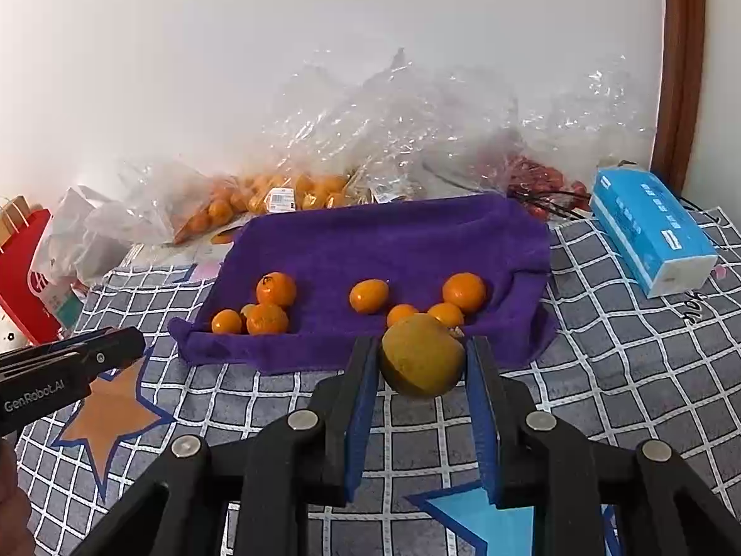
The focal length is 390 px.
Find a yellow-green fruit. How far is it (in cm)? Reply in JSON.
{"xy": [422, 355], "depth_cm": 11.2}
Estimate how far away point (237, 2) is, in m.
0.45
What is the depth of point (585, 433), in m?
0.26
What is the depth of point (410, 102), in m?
0.46
